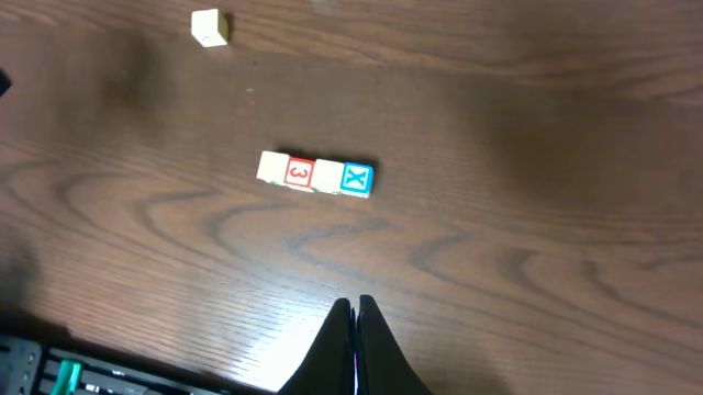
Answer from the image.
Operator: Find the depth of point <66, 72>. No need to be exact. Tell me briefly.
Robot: Seen from the camera, point <66, 72> lies at a depth of 18 in.
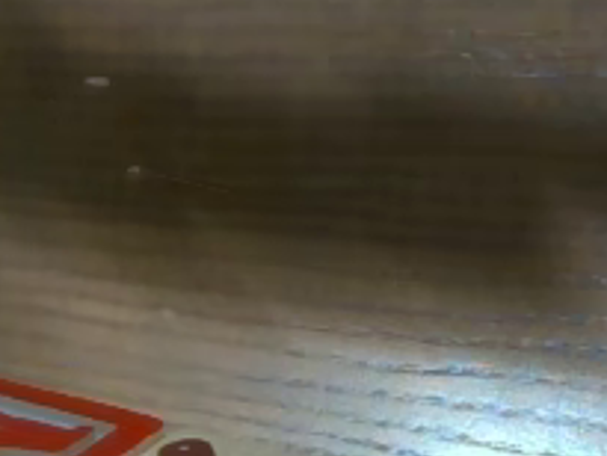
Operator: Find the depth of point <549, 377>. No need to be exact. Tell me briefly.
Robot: Seen from the camera, point <549, 377> lies at a depth of 6 in.
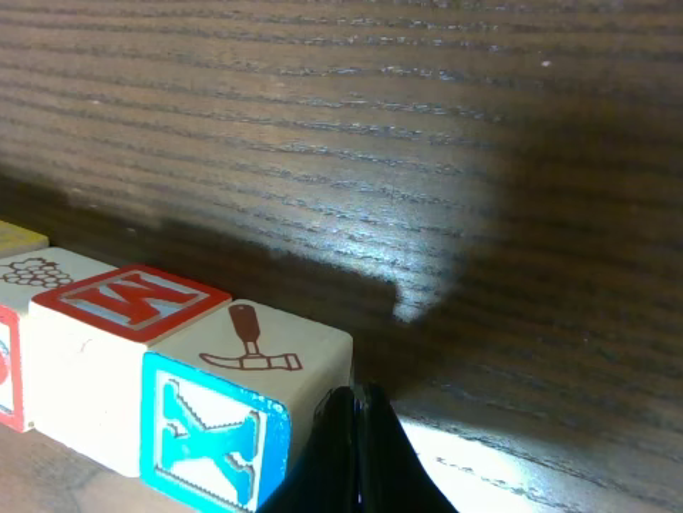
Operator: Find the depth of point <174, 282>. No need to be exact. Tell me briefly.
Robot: Seen from the camera, point <174, 282> lies at a depth of 4 in.
